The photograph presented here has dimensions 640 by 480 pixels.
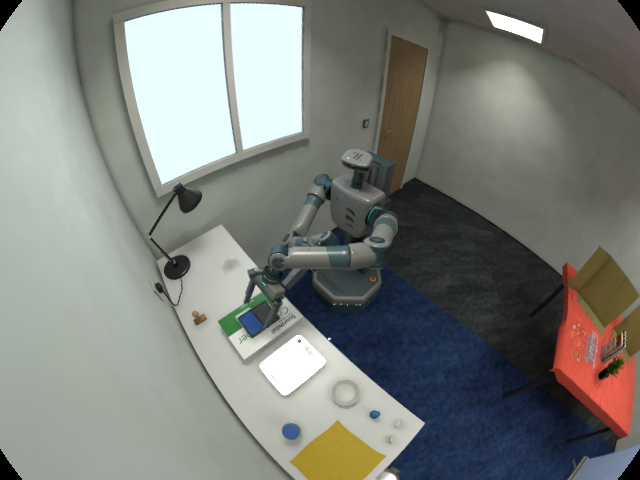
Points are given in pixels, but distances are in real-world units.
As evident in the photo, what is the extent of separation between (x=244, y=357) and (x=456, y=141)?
342.7cm

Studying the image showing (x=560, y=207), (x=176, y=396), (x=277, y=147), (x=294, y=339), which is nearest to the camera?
(x=176, y=396)

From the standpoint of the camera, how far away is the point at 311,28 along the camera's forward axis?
3.325 feet

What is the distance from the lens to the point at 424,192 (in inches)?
126.62

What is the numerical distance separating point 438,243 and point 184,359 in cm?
262.6

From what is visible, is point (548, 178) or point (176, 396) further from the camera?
point (548, 178)

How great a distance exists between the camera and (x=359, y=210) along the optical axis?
122.1cm

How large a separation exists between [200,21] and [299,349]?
5.068 ft

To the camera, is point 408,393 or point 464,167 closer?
point 408,393

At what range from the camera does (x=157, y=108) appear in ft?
2.523

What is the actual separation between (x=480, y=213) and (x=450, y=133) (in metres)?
1.260

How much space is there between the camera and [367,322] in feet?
5.852

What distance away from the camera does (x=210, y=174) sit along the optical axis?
120.8 cm

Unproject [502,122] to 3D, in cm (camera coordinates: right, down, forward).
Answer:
(229.9, -148.0, 198.8)

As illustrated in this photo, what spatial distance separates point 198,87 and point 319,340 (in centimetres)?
130.8

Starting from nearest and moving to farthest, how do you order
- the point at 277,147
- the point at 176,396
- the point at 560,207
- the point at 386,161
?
the point at 176,396
the point at 386,161
the point at 277,147
the point at 560,207

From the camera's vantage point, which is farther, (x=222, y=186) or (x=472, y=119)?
(x=472, y=119)

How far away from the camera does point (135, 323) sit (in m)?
0.414

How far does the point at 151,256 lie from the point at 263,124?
1038mm

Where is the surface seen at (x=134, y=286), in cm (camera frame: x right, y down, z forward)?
(-58.7, 14.7, 55.4)

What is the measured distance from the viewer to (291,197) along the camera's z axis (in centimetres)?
181.3

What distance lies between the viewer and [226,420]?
1.742 feet

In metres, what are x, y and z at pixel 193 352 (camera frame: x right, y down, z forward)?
(-0.537, 0.478, 0.795)
